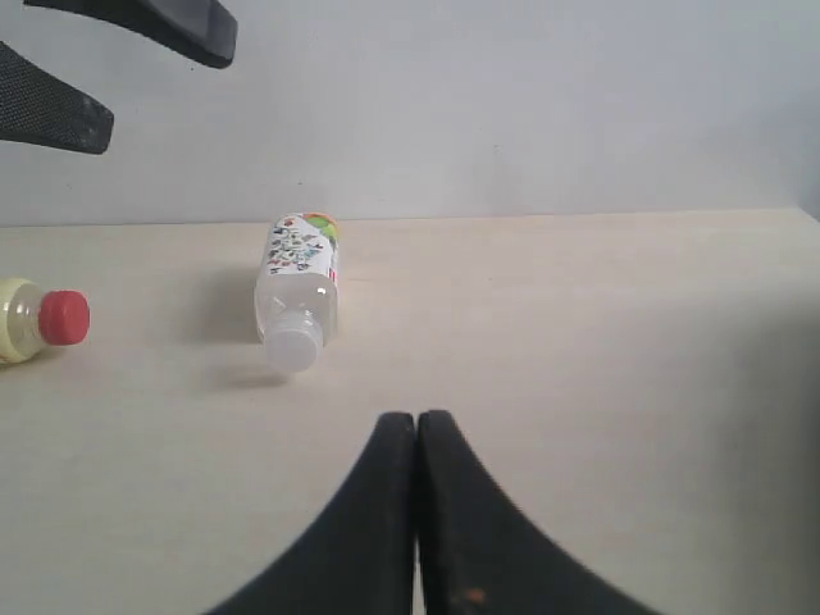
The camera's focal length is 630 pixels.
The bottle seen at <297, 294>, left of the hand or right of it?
Pretty sure it's left.
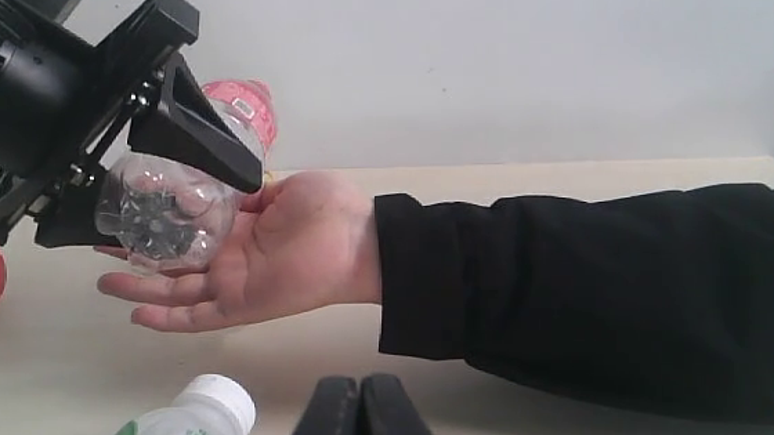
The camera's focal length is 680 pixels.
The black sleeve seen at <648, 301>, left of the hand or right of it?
Pretty sure it's right.
